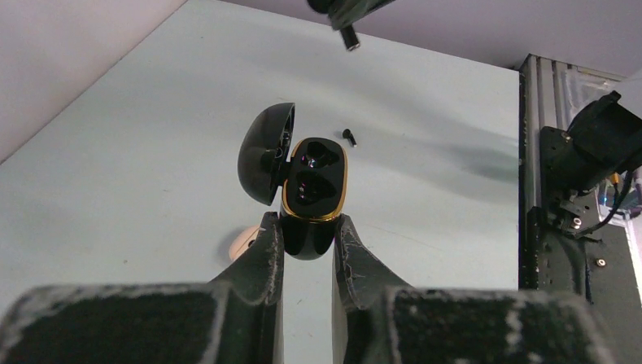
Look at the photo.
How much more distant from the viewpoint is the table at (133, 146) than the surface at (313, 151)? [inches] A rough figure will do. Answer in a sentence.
The table at (133, 146) is 15 inches farther back.

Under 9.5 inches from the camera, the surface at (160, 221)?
nope

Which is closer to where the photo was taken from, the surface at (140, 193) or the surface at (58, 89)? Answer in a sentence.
It's the surface at (140, 193).

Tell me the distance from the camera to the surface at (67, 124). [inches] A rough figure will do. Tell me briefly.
Maybe 21 inches.

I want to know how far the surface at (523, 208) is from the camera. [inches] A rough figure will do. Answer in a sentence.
The depth is 19 inches.

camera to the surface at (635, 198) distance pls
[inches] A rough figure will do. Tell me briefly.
About 20 inches from the camera.

